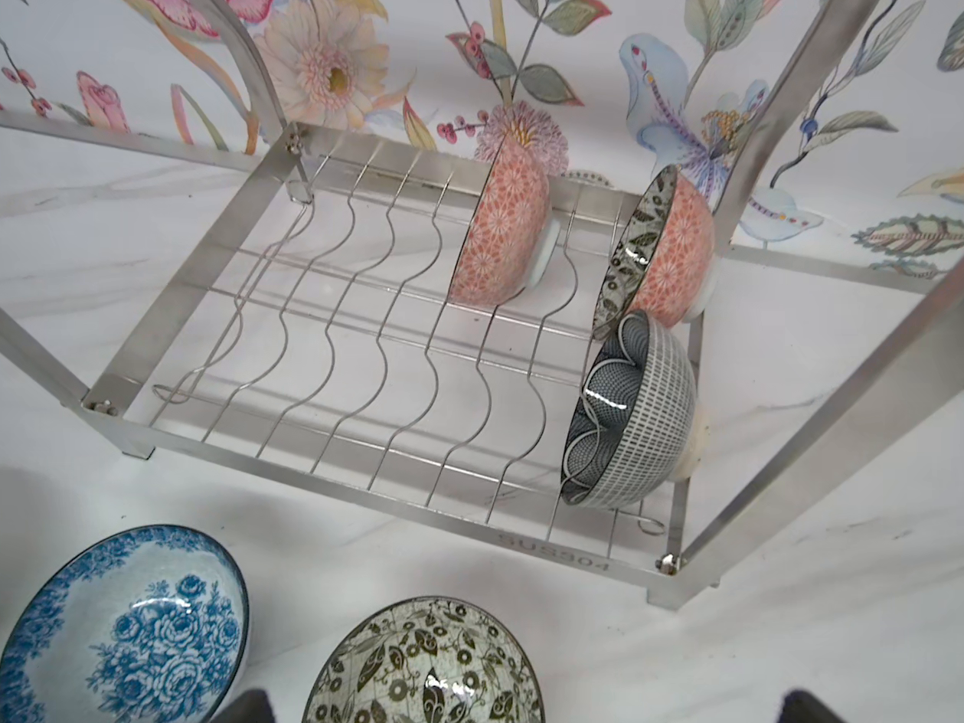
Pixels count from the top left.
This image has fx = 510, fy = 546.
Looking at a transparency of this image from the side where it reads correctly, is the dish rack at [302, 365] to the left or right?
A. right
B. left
B
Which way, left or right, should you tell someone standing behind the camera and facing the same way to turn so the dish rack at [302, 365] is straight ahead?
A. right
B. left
B
